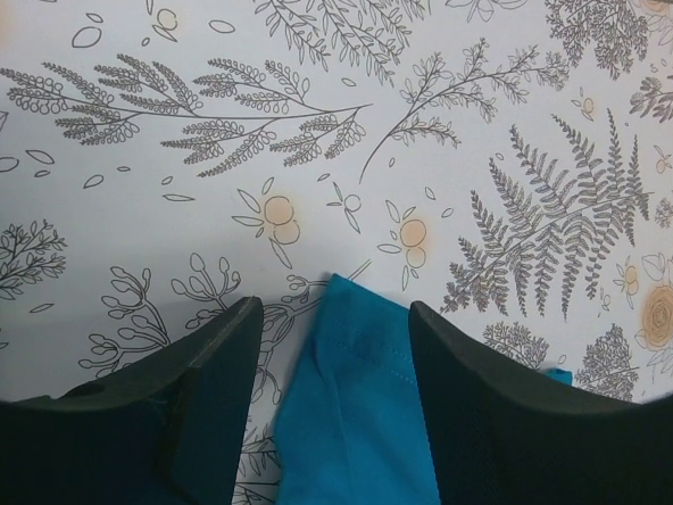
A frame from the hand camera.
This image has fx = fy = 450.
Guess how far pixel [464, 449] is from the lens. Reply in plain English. The z-distance from the camera to pixel [464, 449] is 8.4 cm.
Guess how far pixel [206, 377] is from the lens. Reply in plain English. The z-distance from the camera to pixel [206, 377] is 9.1 cm.
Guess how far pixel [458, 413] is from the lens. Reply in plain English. The z-distance from the camera to pixel [458, 413] is 8.9 cm.
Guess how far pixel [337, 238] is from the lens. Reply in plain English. The z-distance from the camera to pixel [337, 238] is 16.6 cm.
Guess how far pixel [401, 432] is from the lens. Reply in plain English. The z-distance from the camera to pixel [401, 432] is 18.0 cm.
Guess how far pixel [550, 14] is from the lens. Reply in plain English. The z-distance from the camera to pixel [550, 14] is 20.7 cm.
